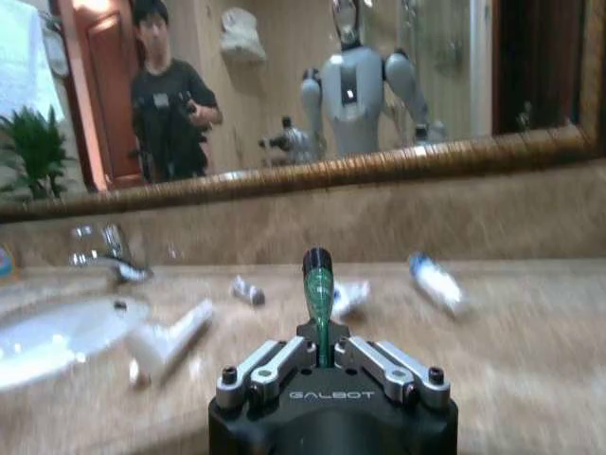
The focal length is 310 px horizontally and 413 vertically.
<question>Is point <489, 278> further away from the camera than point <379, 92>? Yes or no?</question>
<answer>No</answer>
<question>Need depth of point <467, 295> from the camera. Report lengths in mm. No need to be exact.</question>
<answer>488 mm</answer>
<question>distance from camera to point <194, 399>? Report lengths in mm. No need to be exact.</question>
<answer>378 mm</answer>
